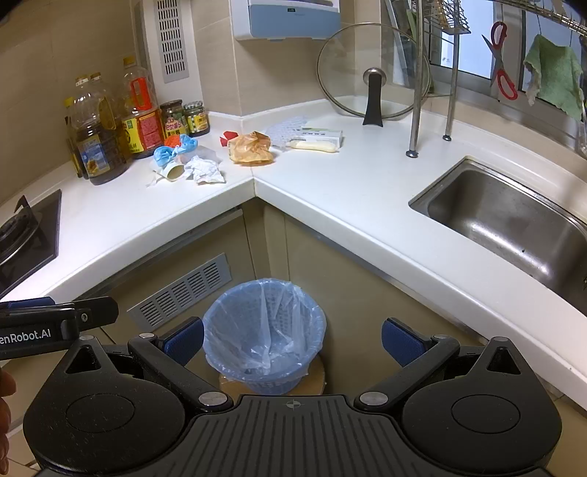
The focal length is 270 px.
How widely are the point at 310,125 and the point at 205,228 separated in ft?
1.455

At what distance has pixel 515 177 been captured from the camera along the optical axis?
49.7cm

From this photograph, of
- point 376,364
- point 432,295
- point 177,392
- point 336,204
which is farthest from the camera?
point 376,364

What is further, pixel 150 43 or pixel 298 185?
pixel 150 43

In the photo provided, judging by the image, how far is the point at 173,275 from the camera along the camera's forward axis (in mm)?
481

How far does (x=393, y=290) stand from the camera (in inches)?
14.41

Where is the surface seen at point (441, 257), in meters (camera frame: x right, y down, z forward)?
(0.187, 0.002, 0.302)

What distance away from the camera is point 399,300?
1.198 ft

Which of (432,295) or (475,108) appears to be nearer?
(432,295)

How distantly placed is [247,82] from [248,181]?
31.7cm

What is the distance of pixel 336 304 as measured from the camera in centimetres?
50.9

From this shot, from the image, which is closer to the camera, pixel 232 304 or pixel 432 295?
pixel 432 295

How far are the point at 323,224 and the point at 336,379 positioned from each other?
48.7 cm

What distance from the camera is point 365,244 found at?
13.51 inches

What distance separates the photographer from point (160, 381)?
0.066 m

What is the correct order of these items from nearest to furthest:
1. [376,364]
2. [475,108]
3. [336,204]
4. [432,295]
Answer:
[432,295] < [336,204] < [376,364] < [475,108]

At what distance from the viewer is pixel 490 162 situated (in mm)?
548

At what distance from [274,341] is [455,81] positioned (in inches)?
33.45

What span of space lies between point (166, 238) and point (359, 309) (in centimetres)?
34.1

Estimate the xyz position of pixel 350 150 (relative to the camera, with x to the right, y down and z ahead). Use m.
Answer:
(0.134, -0.227, 0.558)

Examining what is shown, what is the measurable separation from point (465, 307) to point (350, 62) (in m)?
0.855

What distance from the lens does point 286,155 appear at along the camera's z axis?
55.1 centimetres

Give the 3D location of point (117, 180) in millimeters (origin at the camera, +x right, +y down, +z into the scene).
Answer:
(-415, -183, 561)
